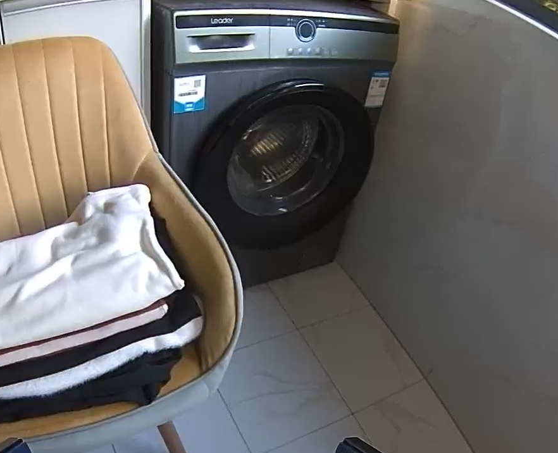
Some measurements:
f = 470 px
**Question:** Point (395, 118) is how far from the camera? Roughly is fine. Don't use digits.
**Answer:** one thousand two hundred fifty-six millimetres

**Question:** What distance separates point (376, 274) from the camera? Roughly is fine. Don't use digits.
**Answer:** one thousand four hundred sixty-five millimetres

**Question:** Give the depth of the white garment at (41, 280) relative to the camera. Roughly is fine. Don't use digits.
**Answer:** five hundred eighty-six millimetres

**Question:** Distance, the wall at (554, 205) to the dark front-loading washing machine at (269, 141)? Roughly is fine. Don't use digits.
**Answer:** six hundred ninety-three millimetres

